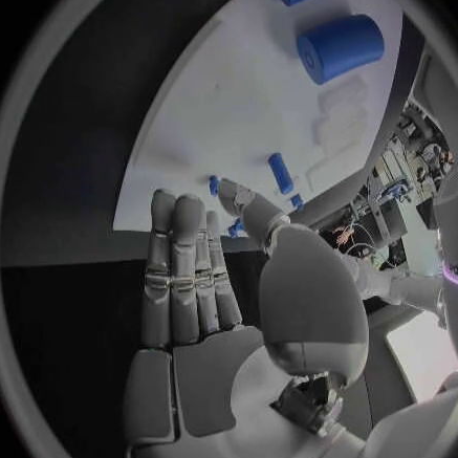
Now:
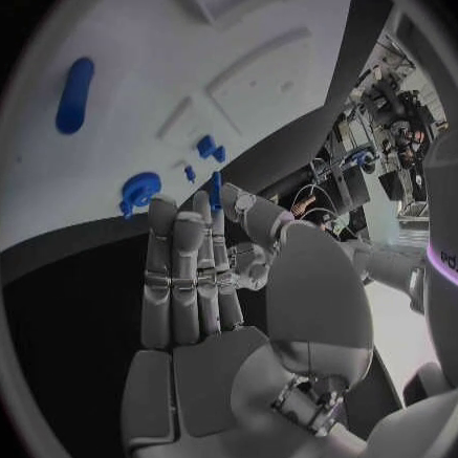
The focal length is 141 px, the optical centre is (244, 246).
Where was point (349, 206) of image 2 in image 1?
[387, 240]
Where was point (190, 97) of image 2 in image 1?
[298, 173]
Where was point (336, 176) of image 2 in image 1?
[374, 211]
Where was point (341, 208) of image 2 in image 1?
[379, 241]
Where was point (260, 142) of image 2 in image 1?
[320, 193]
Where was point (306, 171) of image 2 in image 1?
[346, 208]
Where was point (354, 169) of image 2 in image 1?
[391, 202]
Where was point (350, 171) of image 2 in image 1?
[387, 204]
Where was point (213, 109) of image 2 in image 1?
[305, 178]
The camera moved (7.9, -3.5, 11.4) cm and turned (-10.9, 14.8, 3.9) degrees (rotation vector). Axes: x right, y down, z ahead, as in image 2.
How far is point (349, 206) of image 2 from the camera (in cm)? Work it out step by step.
In image 1: (387, 240)
Lens distortion: too large to triangulate
Depth by eye: about 101.4 cm
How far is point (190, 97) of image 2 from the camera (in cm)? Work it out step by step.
In image 1: (298, 173)
Lens distortion: too large to triangulate
Depth by eye: about 9.8 cm
